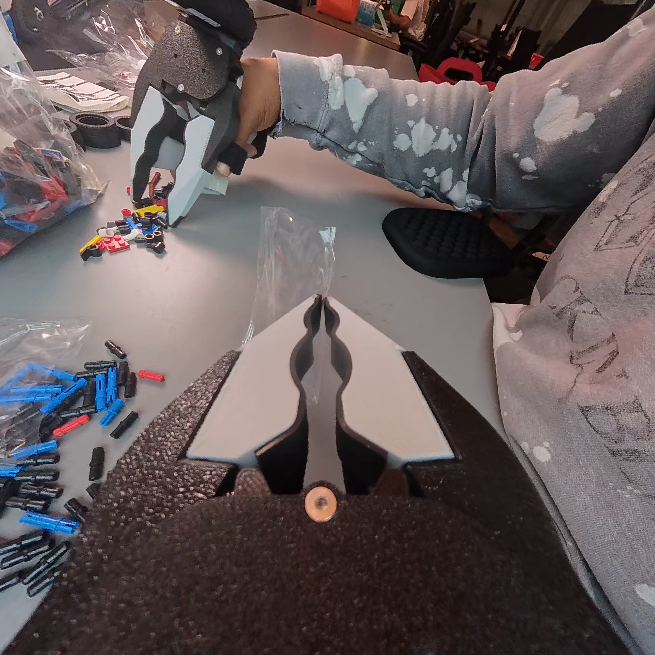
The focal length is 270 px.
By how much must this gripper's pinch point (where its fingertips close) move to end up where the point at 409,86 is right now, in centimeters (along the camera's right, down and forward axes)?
(9.1, -25.3, 15.3)

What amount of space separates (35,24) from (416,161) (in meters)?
0.554

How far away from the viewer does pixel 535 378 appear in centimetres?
21.5

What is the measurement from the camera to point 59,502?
0.137 m

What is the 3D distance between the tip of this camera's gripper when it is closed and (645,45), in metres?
0.353

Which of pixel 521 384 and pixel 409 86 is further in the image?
pixel 409 86

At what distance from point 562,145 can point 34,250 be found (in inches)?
18.98

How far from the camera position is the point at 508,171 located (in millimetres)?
314

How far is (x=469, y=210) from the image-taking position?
1.284 ft

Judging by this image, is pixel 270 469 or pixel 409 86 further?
pixel 409 86

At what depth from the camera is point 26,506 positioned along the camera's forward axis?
0.426ft

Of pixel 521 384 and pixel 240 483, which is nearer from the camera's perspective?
pixel 240 483

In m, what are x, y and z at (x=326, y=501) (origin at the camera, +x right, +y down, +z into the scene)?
(0.000, 0.033, 0.053)

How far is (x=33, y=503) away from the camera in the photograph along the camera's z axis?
0.131 m

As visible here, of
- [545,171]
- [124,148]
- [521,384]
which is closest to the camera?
[521,384]

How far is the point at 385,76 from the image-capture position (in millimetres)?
300

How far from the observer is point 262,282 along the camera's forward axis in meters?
0.258

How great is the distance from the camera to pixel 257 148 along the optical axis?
1.067 feet

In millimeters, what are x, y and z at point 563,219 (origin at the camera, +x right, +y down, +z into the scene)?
(537, -246, 625)

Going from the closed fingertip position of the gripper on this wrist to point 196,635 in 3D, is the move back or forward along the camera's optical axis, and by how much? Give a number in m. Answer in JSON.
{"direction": "back", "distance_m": 0.115}

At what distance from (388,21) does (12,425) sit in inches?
158.15

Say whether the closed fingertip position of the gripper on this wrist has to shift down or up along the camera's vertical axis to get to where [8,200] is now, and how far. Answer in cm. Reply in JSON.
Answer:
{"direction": "up", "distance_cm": 7.1}

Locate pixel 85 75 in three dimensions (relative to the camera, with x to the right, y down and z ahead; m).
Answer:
(-0.379, -0.395, 0.430)

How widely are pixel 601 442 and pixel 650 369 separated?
2.00 inches

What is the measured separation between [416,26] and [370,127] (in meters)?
3.989

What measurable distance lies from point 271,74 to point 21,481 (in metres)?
0.376

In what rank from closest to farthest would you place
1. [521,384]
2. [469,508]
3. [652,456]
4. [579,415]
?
[469,508] < [652,456] < [579,415] < [521,384]
